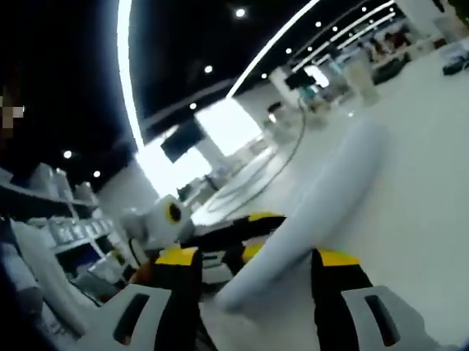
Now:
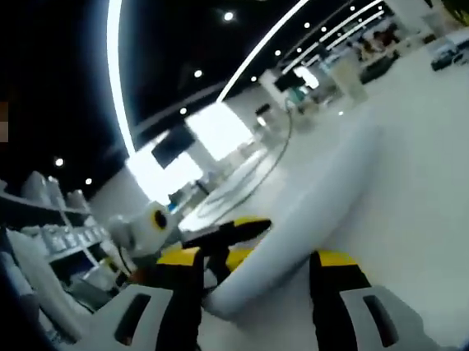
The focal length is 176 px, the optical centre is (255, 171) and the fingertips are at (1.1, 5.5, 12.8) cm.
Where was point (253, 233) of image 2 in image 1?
[266, 228]
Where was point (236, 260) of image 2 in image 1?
[249, 254]
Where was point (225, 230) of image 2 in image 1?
[238, 225]
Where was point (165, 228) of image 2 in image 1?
[179, 221]
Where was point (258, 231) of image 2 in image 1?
[272, 227]
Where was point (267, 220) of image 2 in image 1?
[282, 216]
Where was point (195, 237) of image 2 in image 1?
[208, 232]
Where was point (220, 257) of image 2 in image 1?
[237, 250]
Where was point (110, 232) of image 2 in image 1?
[122, 223]
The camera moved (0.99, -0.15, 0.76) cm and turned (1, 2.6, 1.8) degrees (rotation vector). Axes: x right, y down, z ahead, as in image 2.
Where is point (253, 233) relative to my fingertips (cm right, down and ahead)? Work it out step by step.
Same point in image 1: (266, 228)
Lens distortion: small
With the camera's turn undone = (266, 228) rotated by (-1, -2.6, -1.8) degrees = (260, 231)
Disparity in x = 260 - 253 = 7 px, too small to triangulate
Estimated depth ≈ 22.4 cm
Right of the camera ≈ -0.3 cm
Down from the camera ≈ 8.3 cm
From the fingertips = (right, down, depth) - fingertips = (-0.3, 8.3, 22.4) - (1.1, 5.5, 12.8) = (-1.4, 2.8, 9.6) cm
If I closed now, would that point be between the fingertips? no
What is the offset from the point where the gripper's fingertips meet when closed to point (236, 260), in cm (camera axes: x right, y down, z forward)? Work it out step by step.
Same point in image 1: (249, 254)
Lens distortion: too large to triangulate
Estimated depth ≈ 15.3 cm
Right of the camera ≈ -1.8 cm
Down from the camera ≈ 8.6 cm
From the fingertips = (right, down, depth) - fingertips = (-1.8, 8.6, 15.3) - (1.1, 5.5, 12.8) = (-2.9, 3.1, 2.5) cm
If I closed now, would that point be between the fingertips? no
